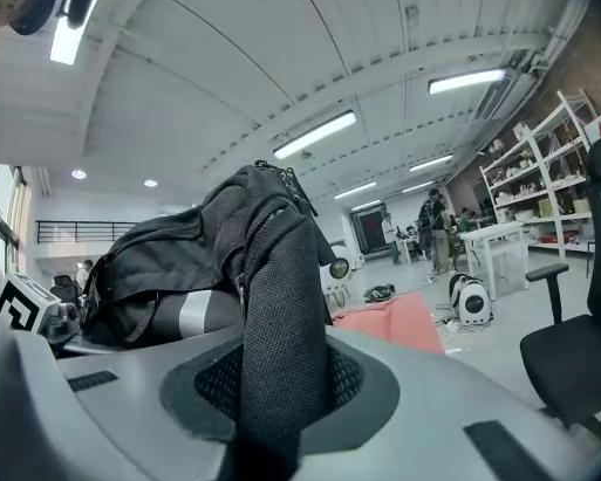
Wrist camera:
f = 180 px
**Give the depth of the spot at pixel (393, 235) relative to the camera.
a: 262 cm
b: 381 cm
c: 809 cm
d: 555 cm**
d: 555 cm

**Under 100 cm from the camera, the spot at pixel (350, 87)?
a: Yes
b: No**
b: No

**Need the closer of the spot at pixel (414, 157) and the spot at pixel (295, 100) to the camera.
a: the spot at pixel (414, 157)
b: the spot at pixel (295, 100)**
b: the spot at pixel (295, 100)

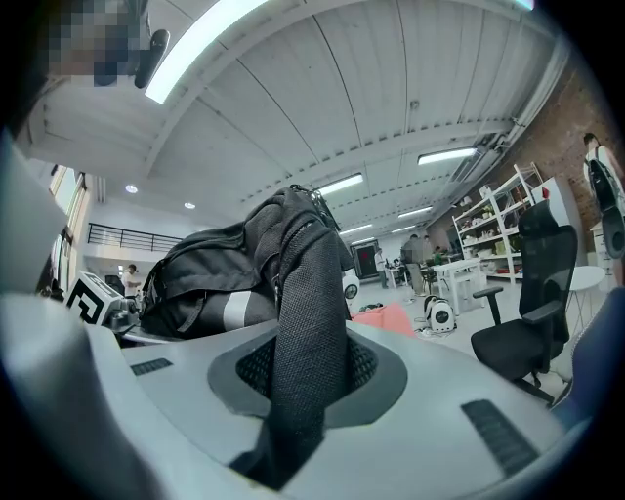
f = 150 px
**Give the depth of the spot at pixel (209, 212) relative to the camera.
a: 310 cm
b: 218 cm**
a: 310 cm

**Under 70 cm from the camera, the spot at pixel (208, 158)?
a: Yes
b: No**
b: No

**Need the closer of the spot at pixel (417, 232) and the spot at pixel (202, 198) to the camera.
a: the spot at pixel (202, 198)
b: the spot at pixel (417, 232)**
a: the spot at pixel (202, 198)

